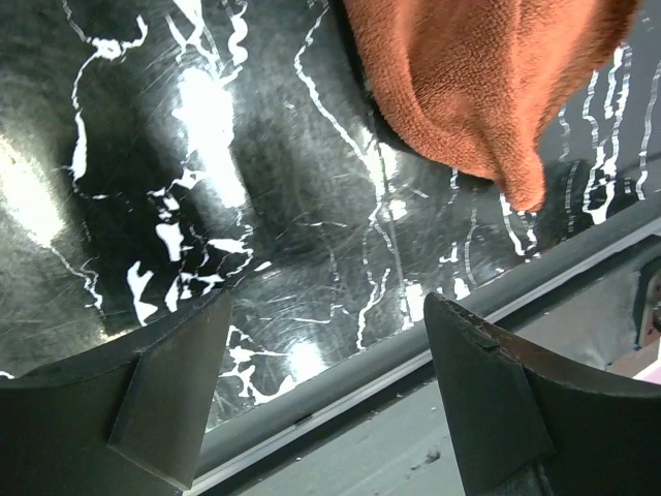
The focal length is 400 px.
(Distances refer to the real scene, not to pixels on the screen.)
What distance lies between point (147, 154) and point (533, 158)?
14.8 cm

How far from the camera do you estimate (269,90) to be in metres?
0.137

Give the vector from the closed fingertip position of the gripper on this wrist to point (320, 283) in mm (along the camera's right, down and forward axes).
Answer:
(-3, -6, 24)

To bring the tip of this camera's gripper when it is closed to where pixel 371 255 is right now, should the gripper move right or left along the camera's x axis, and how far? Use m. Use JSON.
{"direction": "right", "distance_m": 0.019}

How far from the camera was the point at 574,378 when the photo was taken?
0.242 feet

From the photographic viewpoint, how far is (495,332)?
0.105m

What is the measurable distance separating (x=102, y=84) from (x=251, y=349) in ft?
0.361

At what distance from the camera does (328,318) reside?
181 millimetres

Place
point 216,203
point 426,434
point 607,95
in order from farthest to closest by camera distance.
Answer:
point 426,434, point 607,95, point 216,203

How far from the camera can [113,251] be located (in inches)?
5.27

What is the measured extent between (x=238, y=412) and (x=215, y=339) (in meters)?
0.063

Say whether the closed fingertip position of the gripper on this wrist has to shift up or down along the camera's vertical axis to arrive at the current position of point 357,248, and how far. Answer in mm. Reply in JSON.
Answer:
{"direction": "up", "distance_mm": 21}

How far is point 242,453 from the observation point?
20.3 centimetres

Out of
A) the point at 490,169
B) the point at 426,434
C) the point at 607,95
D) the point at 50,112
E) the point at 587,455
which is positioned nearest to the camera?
the point at 587,455

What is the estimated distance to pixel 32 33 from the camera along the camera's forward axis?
0.351ft

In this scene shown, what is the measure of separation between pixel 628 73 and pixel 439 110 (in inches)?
5.28

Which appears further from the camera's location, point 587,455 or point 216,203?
point 216,203

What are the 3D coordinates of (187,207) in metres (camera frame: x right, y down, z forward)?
(-0.050, -0.015, 0.139)

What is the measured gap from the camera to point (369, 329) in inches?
7.60

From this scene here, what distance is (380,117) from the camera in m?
0.158

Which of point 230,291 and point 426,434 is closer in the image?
point 230,291

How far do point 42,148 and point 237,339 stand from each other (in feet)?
0.309

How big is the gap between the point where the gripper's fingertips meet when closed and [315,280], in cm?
2.4

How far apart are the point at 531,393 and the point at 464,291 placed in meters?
0.141

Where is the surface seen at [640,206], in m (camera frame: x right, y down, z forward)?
(0.203, -0.030, 0.262)

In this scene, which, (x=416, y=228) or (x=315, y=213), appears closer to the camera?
(x=315, y=213)

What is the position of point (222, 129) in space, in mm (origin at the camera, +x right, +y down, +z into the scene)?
(-37, -41, 135)
